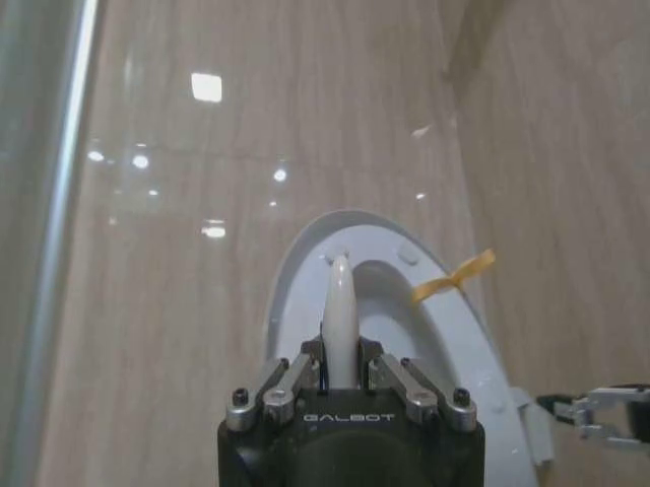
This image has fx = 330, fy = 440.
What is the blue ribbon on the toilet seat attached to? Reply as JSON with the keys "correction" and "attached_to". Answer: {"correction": "The ribbon is yellow, not blue.", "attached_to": "the rim of the white toilet seat"}
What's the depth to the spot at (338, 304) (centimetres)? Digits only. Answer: 18.9
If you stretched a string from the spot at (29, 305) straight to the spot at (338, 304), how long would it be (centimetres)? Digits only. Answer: 75.0
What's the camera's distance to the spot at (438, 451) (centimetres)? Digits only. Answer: 11.7
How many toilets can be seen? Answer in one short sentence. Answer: There is one toilet.
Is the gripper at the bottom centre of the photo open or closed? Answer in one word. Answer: Closed
